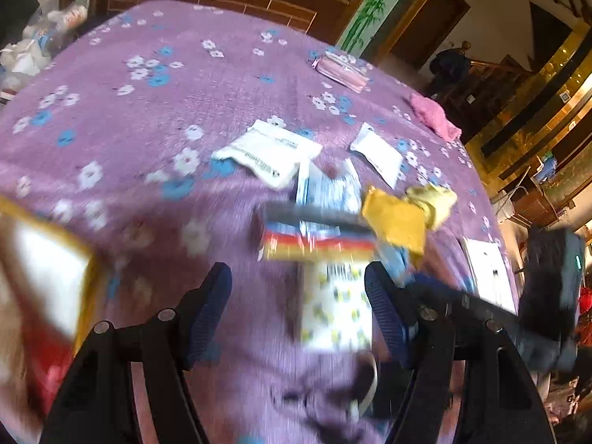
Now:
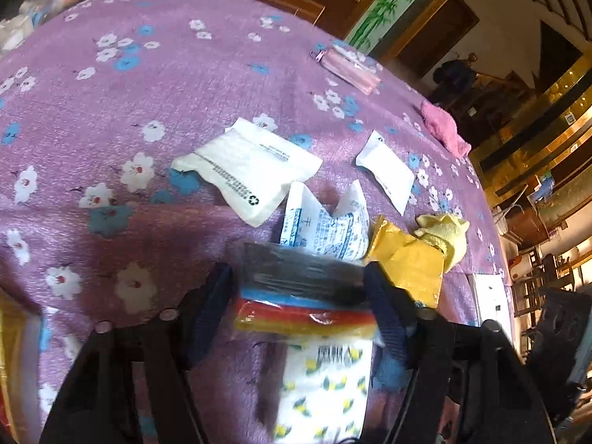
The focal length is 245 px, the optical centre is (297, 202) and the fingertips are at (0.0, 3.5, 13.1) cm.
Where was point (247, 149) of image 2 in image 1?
[266, 141]
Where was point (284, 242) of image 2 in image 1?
[299, 199]
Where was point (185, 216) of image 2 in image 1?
[228, 187]
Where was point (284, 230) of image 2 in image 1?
[298, 192]
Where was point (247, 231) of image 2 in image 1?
[272, 195]
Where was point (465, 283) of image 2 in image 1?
[456, 244]
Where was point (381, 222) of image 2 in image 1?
[370, 188]
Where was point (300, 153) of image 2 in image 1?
[306, 141]
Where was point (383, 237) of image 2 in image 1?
[373, 200]
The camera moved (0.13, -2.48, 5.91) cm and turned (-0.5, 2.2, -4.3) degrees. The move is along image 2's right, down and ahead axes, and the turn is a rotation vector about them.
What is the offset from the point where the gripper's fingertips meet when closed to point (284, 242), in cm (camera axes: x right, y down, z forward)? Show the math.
In image 1: (299, 199)
Lens distortion: small
Corrected for the turn = (299, 199) rotated by (0.5, -2.2, 4.3) degrees = (290, 197)
Shift in y = 197 - 242 = -45 px
Pixels from centre = 197 - 202 = -5 px
Depth = (focal length · move down - pixels from centre · move ahead) / shift = (245 · (-2.48) - (-5) · 5.91) / (-45) = (-607.6 - (-29.55)) / (-45) = -578.05 / (-45) = 12.8 cm
Right of the camera = (x - centre x) · depth / focal length = (284 - 297) · 12.8 / 245 = -0.7 cm
Down from the camera = (y - centre y) · depth / focal length = (242 - 202) · 12.8 / 245 = 2.1 cm
From the fingertips = (right, down, depth) - fingertips = (-0.7, 2.1, 12.8) - (0.0, 3.5, 13.1) = (-0.7, -1.4, -0.3) cm
Would closing now pinch that exact spot? maybe
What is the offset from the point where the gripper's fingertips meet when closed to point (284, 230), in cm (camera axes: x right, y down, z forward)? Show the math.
In image 1: (298, 192)
Lens distortion: small
Corrected for the turn = (298, 192) rotated by (0.5, -2.2, 4.3) degrees = (289, 190)
Shift in y = 190 - 230 = -40 px
Pixels from centre = 190 - 202 = -12 px
Depth = (focal length · move down - pixels from centre · move ahead) / shift = (245 · (-2.48) - (-12) · 5.91) / (-40) = (-607.6 - (-70.92)) / (-40) = -536.68 / (-40) = 13.4 cm
Right of the camera = (x - centre x) · depth / focal length = (284 - 297) · 13.4 / 245 = -0.7 cm
Down from the camera = (y - centre y) · depth / focal length = (230 - 202) · 13.4 / 245 = 1.5 cm
From the fingertips = (right, down, depth) - fingertips = (-0.7, 1.5, 13.4) - (0.0, 3.5, 13.1) = (-0.7, -2.0, 0.3) cm
Would closing now pinch that exact spot? maybe
